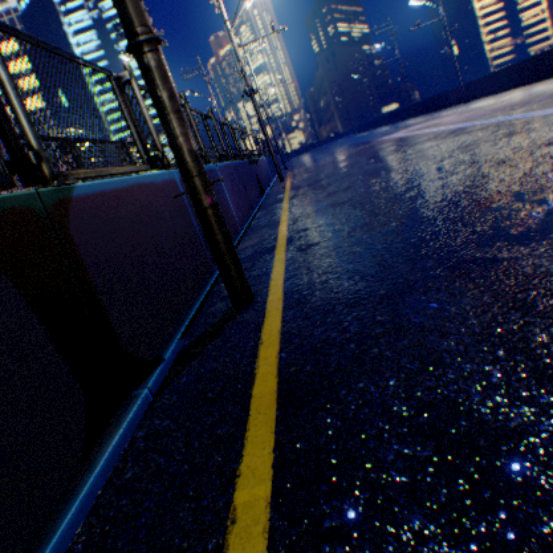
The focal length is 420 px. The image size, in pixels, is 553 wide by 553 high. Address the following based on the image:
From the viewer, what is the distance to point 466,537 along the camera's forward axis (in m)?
1.16

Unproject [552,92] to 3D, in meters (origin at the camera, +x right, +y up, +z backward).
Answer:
(8.54, 5.76, -13.30)

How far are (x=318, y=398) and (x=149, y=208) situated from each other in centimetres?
251

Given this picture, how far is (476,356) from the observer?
6.14 feet

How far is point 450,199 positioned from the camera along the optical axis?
4662mm

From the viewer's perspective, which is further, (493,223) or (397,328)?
(493,223)

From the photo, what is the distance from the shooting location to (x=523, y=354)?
1.78m

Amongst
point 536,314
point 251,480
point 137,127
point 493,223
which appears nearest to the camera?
point 251,480

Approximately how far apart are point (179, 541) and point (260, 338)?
1.47 metres

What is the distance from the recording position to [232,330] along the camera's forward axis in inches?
124

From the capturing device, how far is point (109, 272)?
2.73 meters

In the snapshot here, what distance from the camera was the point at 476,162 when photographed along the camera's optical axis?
6.25m

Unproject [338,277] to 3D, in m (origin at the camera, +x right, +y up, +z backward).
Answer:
(0.49, 0.00, -3.46)

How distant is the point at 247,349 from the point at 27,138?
185cm

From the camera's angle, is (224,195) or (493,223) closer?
(493,223)

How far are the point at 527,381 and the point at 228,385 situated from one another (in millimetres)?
1409

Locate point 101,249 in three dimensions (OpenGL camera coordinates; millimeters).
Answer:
(-1150, 179, -2713)

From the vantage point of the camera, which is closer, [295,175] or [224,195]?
[224,195]

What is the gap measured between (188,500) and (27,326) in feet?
3.38

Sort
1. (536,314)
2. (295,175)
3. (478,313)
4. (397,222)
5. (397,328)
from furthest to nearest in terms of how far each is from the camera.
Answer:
1. (295,175)
2. (397,222)
3. (397,328)
4. (478,313)
5. (536,314)

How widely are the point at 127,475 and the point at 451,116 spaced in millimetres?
23129

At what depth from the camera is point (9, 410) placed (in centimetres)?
166

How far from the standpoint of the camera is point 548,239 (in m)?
2.76
